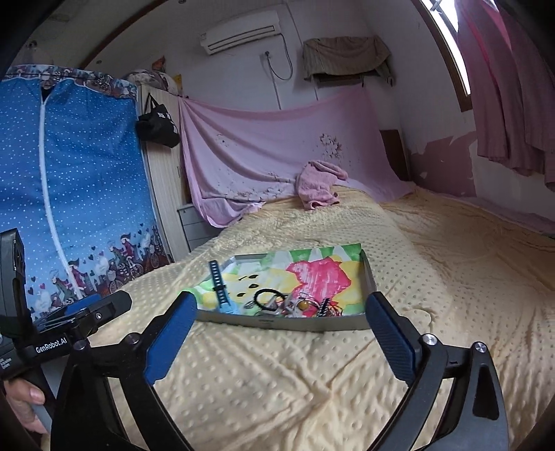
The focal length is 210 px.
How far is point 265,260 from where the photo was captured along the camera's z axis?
0.552 metres

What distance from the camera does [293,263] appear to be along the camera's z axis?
52.0 centimetres

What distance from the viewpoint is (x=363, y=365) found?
20.7 centimetres

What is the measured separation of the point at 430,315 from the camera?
249 millimetres

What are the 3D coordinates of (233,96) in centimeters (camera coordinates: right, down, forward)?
(-41.3, -126.3, 163.5)

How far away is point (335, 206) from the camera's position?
1064 millimetres

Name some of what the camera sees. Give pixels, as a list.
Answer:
- black hair tie (267,299)

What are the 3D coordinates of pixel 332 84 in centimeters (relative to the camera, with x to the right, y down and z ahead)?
(46.7, -131.5, 149.6)

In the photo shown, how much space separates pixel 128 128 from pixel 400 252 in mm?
1525

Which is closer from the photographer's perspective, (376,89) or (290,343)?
(290,343)

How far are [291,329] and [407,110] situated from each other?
1790 mm

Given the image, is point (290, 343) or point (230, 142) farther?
point (230, 142)

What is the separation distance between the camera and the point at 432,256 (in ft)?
1.683

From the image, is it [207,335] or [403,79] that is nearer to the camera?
[207,335]

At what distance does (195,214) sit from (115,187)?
695 millimetres

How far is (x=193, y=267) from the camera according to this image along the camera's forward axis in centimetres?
58.2

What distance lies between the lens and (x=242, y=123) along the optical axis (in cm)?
164.9

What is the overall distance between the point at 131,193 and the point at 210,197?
59.9 cm
